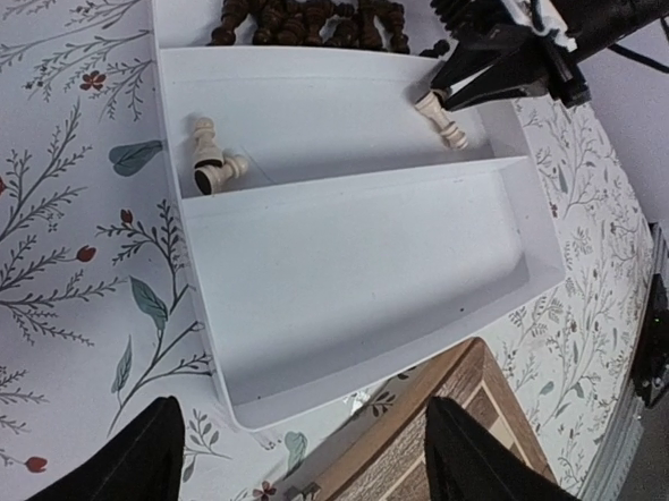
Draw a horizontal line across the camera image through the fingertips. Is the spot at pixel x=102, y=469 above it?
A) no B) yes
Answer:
A
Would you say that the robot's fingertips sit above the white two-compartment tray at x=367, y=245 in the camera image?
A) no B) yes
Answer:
A
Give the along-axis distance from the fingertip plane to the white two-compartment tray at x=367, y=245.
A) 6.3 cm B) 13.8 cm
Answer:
B
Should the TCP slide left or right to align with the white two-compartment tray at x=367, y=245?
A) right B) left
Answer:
A
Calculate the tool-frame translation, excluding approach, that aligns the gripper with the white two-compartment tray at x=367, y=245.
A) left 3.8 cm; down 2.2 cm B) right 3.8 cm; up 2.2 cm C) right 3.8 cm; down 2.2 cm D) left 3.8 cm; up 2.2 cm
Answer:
C
